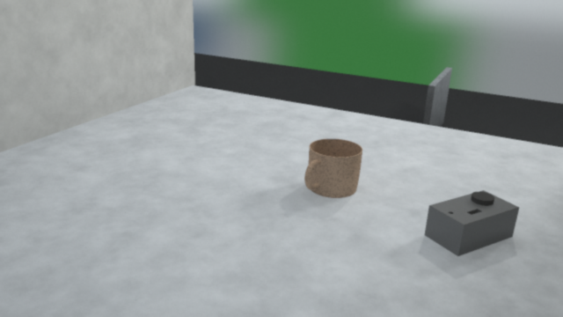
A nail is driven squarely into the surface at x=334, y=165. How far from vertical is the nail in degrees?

90 deg

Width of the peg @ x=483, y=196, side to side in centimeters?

3.3 cm

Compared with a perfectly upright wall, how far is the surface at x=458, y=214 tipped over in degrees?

90 deg

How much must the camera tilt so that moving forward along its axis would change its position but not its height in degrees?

22 deg

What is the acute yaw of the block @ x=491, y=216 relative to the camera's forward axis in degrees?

59 deg

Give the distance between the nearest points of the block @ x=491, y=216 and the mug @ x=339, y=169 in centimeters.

15.4 cm

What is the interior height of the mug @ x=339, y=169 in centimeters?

7.3 cm

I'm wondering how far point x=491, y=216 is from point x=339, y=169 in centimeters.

24.4 cm

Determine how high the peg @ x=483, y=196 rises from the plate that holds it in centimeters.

0.8 cm

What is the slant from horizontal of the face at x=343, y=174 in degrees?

88 deg

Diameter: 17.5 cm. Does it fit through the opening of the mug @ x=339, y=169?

nope

